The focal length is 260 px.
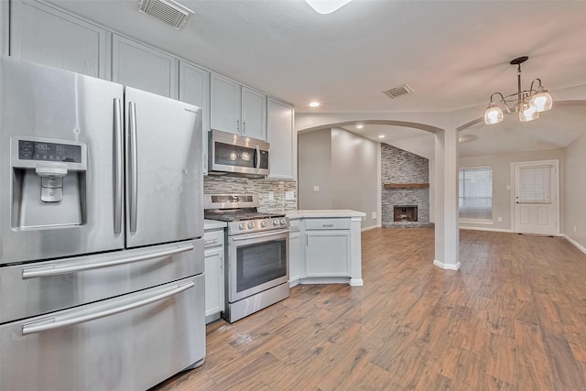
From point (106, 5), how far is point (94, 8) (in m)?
0.10

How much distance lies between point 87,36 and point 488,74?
3.44 m

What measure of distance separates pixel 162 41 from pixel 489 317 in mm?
3608

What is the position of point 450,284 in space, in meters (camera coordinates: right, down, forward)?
(1.92, 1.08, 3.16)

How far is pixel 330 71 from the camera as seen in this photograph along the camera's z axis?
99.5 inches

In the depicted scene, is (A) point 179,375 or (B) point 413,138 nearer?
(A) point 179,375

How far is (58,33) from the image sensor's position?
166cm

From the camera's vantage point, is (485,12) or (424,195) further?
(424,195)

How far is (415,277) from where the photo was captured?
3.41 meters

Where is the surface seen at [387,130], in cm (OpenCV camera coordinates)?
(229, -157, 629)

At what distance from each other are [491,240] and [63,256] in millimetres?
7402

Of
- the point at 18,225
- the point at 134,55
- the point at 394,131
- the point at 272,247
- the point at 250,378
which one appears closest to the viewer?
the point at 18,225

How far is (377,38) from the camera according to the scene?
1.97m

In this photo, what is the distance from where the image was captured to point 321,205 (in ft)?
19.3

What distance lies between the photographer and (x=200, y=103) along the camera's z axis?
94.8 inches

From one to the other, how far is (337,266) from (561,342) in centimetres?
190

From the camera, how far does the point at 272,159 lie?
125 inches

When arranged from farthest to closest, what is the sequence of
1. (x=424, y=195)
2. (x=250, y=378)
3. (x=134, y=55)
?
1. (x=424, y=195)
2. (x=134, y=55)
3. (x=250, y=378)

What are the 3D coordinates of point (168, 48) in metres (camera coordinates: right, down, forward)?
(-1.02, -1.21, 2.13)

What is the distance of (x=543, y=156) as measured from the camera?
21.1 ft

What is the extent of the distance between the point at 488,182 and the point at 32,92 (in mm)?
9308

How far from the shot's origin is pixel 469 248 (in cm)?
515

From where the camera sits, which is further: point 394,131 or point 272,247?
point 394,131
